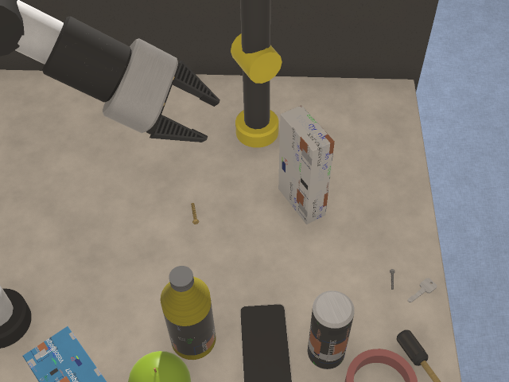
[request] How far does the camera sit from the screwdriver @ 415,352, in m?
[reply] 0.877
[request] distance camera the key @ 424,289
Use m.
[reply] 0.963
[request] So how far away from us is the surface at 426,220 in this picture, in m?
[reply] 1.047
[request] I want to know how far the bottle @ 188,314 is from the camera. Use m.
[reply] 0.803
[request] Which one is closer to the lens, the surface at 263,115 or the surface at 343,348, in this image?
[reply] surface at 343,348
[request] distance camera the surface at 356,291
Use m.
[reply] 0.965
[request] If you measured from the camera, how much farther would the surface at 472,379 be than the surface at 194,246, in m?
[reply] 0.637
[request] What distance is there between the box @ 305,163 and the screwdriver @ 415,352, in m?
[reply] 0.311
